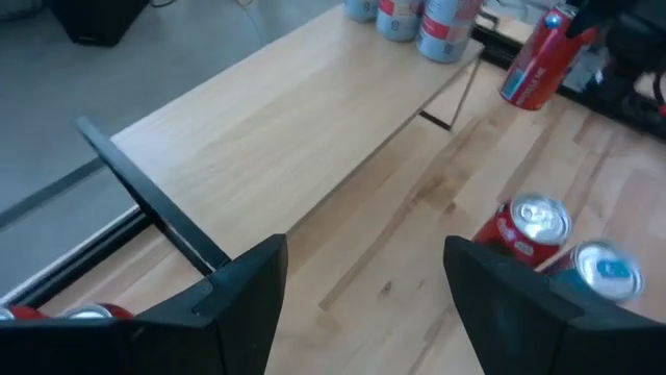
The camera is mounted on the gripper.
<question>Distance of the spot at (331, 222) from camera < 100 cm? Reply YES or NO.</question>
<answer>YES</answer>
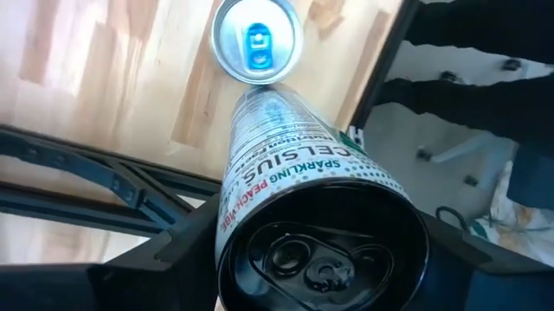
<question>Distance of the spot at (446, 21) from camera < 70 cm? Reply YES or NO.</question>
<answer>NO</answer>
